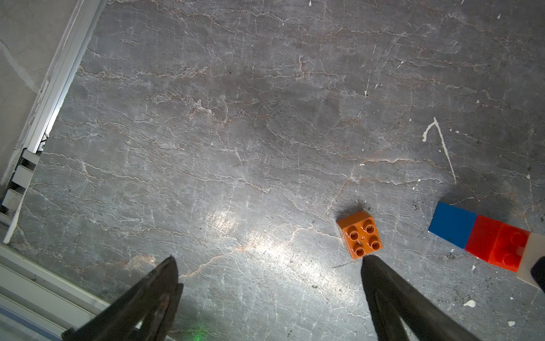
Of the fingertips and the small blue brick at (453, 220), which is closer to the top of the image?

The small blue brick at (453, 220) is closer to the top edge than the fingertips.

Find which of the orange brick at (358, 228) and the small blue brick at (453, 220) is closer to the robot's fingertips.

Should be the orange brick.

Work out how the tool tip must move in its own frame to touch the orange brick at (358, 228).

Measured from the fingertips in gripper coordinates, the orange brick at (358, 228) lies 8.3 cm to the right, 4.7 cm down and 7.7 cm forward.

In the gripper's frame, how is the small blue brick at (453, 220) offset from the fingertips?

It's 17.0 cm to the right, 3.8 cm down and 7.6 cm forward in the gripper's frame.

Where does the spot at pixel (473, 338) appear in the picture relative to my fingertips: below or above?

In the picture, the spot at pixel (473, 338) is below the fingertips.

